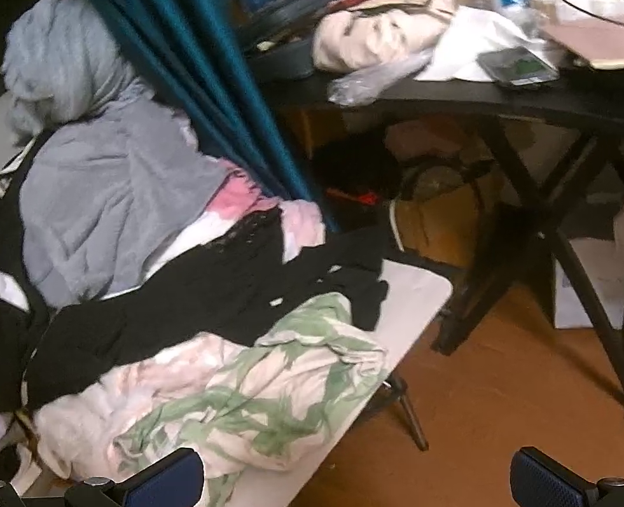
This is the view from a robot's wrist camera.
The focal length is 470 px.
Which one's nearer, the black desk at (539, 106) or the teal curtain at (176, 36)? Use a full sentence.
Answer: Looking at the black desk at (539, 106) and the teal curtain at (176, 36), the camera sits closer to the black desk.
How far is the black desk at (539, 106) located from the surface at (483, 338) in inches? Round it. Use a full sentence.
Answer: In the real scene, the black desk at (539, 106) and the surface at (483, 338) are separated by 27 inches, point to point.
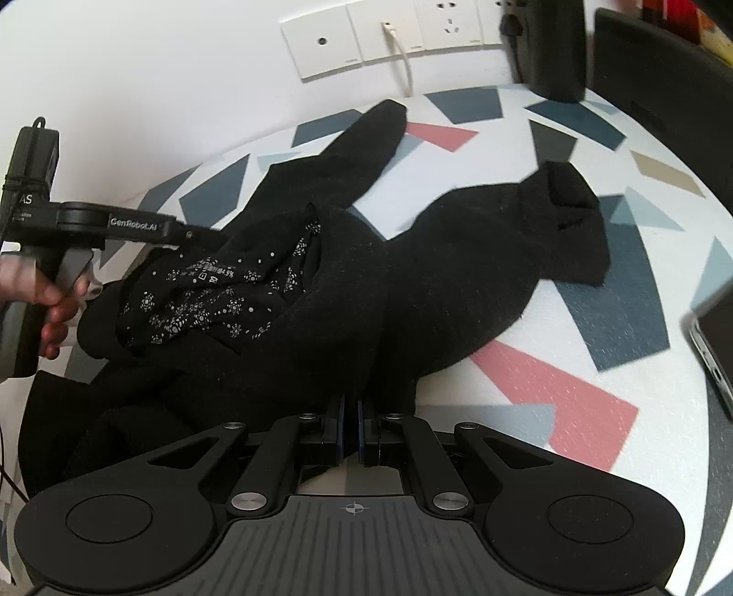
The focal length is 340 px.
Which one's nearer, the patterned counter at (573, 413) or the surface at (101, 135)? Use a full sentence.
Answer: Looking at the patterned counter at (573, 413) and the surface at (101, 135), the camera sits closer to the patterned counter at (573, 413).
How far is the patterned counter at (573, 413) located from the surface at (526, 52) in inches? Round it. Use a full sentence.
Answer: In the real scene, the patterned counter at (573, 413) and the surface at (526, 52) are separated by 18 inches, point to point.
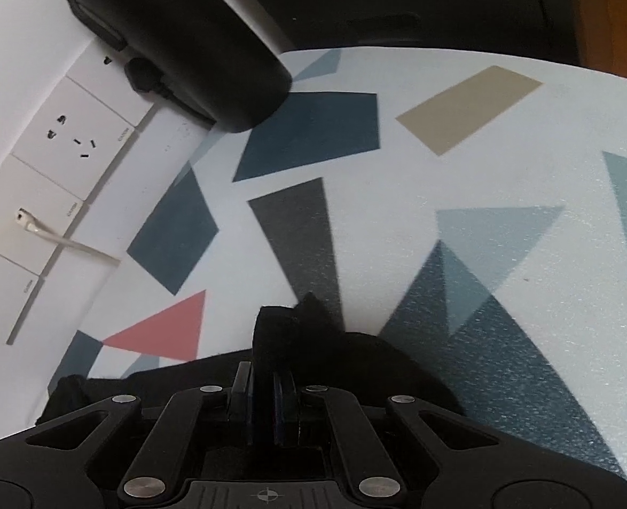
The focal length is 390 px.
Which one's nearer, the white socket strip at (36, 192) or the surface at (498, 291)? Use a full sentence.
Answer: Looking at the white socket strip at (36, 192) and the surface at (498, 291), the camera sits closer to the surface at (498, 291).
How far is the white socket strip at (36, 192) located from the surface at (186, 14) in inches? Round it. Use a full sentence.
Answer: In the real scene, the white socket strip at (36, 192) and the surface at (186, 14) are separated by 8 inches, point to point.
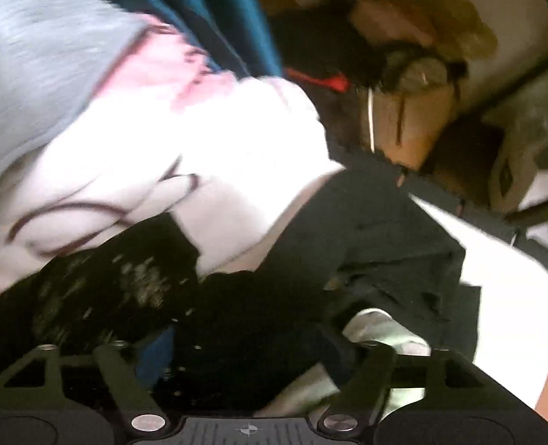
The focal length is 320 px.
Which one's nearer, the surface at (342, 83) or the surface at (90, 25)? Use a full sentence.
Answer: Looking at the surface at (342, 83) and the surface at (90, 25), the camera sits closer to the surface at (90, 25).
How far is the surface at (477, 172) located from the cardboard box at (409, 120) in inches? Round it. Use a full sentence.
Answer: In the real scene, the surface at (477, 172) and the cardboard box at (409, 120) are separated by 12 inches, point to point.
